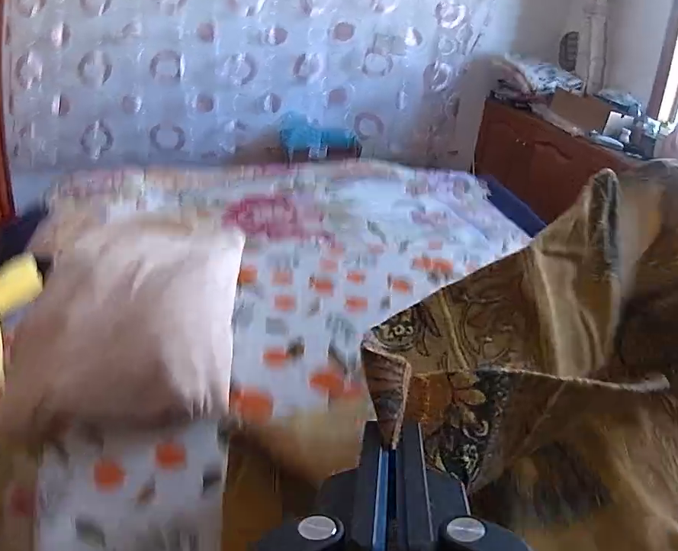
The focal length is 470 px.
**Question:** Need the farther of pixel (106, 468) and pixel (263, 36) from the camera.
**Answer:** pixel (263, 36)

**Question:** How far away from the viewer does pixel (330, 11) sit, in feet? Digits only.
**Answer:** 6.1

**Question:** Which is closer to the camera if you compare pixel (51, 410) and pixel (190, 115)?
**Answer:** pixel (51, 410)

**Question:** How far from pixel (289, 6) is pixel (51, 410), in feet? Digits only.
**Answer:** 6.6

